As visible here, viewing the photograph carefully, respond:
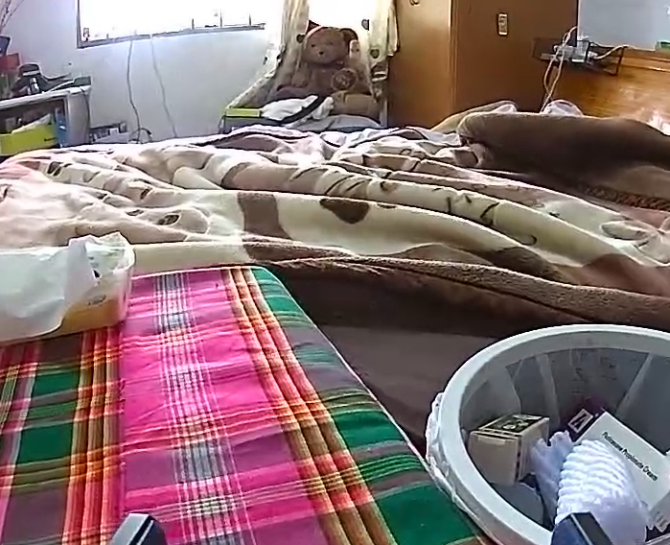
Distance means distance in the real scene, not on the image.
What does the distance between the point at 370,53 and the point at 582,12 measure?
1.01 meters

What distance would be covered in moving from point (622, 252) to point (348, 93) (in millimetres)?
2021

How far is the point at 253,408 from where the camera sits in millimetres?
348

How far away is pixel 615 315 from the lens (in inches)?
26.31

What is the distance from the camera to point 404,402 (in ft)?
2.09

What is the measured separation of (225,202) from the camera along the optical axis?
0.97 metres

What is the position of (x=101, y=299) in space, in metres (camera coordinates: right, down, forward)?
(-0.184, 0.017, 0.440)

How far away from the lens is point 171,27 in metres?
2.54

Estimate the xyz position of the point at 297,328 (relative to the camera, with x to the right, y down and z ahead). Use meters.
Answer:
(-0.029, 0.043, 0.449)

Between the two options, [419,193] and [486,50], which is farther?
[486,50]

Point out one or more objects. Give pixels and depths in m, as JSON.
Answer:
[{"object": "tissue pack", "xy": [44, 292], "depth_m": 0.422}]

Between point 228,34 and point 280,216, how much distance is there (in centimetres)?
205.7

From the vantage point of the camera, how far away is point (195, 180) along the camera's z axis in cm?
121.5

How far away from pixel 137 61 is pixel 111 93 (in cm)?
18.9

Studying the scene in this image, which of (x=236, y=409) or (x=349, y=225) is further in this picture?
(x=349, y=225)

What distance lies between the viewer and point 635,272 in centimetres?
76.2

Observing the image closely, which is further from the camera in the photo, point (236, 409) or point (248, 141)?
point (248, 141)

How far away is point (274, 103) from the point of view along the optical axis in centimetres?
257.1
